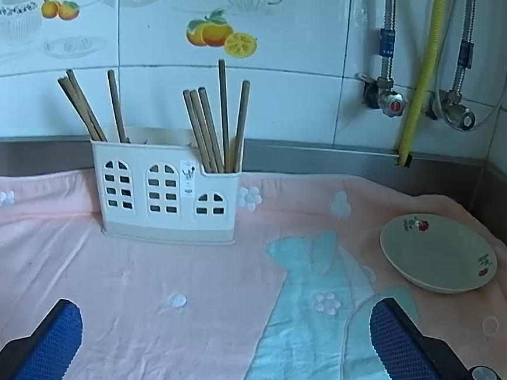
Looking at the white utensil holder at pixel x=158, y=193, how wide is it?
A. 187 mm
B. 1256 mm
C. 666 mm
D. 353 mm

A.

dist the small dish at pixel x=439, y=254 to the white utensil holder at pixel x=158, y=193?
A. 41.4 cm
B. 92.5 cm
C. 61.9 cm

A.

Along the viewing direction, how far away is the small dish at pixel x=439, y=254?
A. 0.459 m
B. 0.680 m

A.

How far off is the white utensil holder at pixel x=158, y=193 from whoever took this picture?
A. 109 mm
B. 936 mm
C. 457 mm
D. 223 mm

C.

